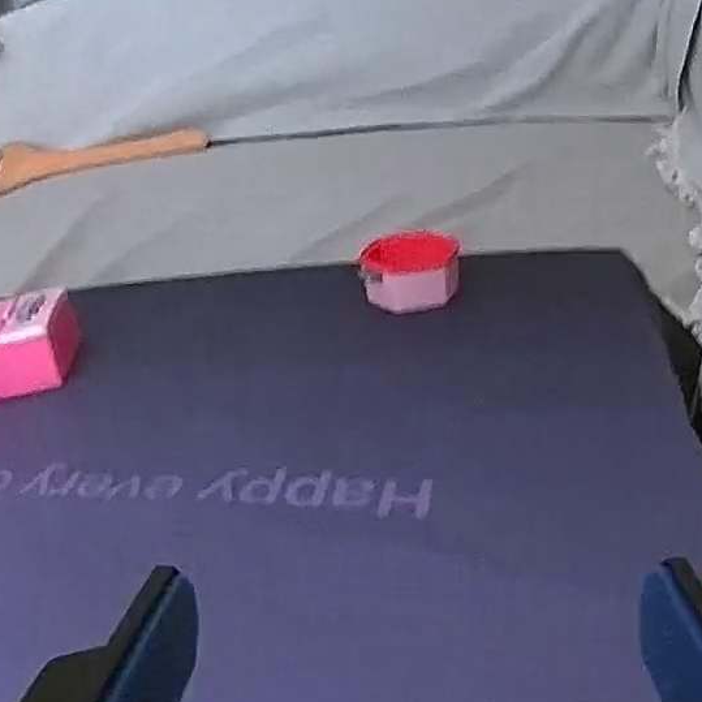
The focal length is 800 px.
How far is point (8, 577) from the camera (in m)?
0.329
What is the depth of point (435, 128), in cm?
98.9
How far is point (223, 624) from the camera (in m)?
0.298
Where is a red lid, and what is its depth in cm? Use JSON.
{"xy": [412, 254], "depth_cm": 56.2}
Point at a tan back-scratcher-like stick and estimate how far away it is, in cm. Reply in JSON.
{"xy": [90, 162], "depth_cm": 111.7}
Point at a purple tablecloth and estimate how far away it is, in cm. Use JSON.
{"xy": [292, 595], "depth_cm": 30.9}
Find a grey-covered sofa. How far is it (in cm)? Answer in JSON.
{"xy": [227, 100], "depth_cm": 110.8}
